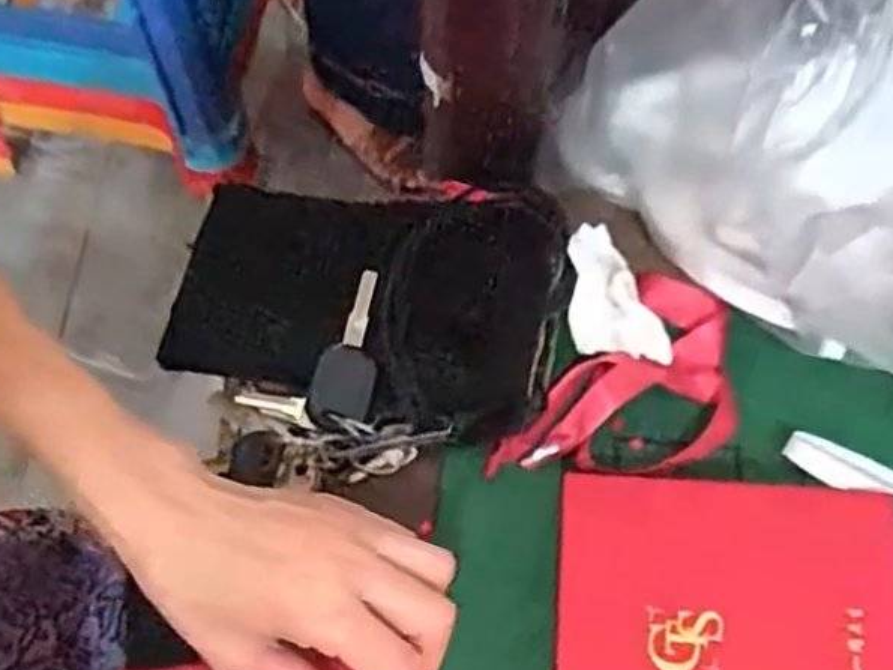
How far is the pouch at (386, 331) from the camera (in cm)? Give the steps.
Edge pixels: (178, 284), (552, 326)
True size ≈ 18.4 cm
Apparent size = √((552 − 178)² + (326 − 284)²) = 376 px
Focal length ≈ 950 px
Distance from the camera = focal length × true size / apparent size = 950 × 18.4 / 376 = 46.5 cm
